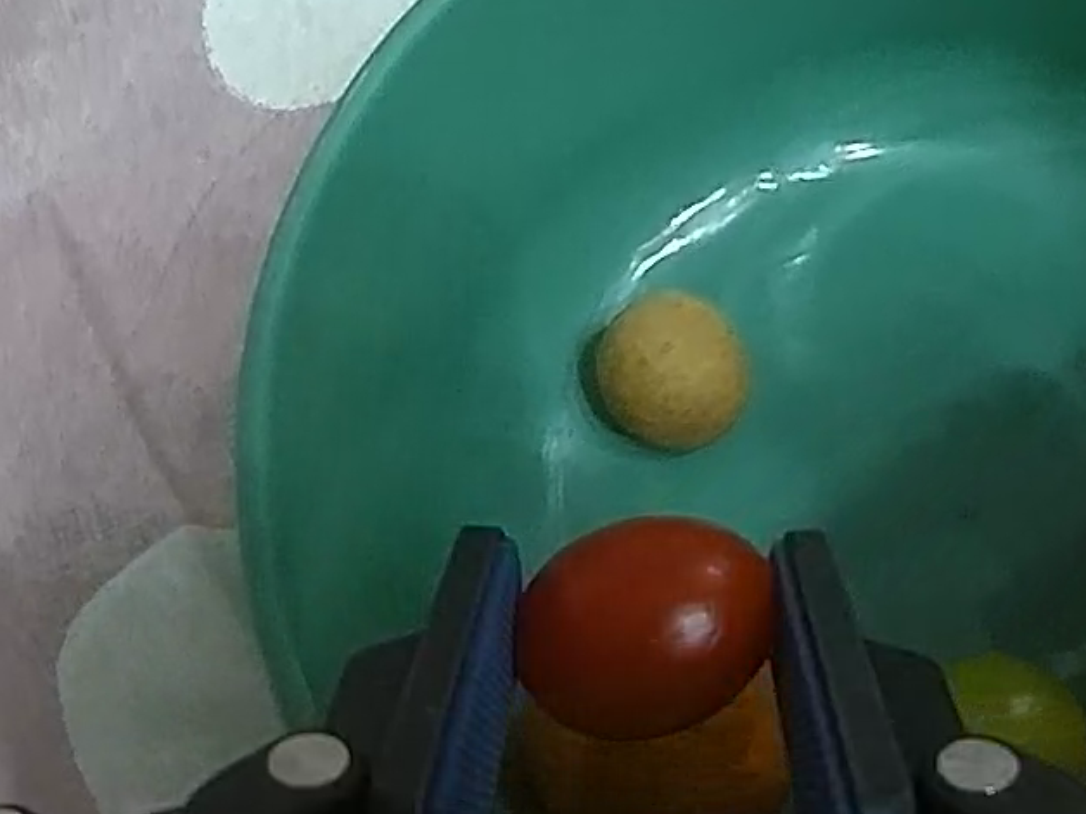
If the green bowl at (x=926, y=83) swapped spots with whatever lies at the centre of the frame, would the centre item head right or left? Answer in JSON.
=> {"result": "right"}
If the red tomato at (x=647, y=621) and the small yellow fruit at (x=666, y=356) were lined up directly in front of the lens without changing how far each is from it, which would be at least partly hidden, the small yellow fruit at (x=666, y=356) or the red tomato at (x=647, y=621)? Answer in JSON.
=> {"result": "the small yellow fruit"}
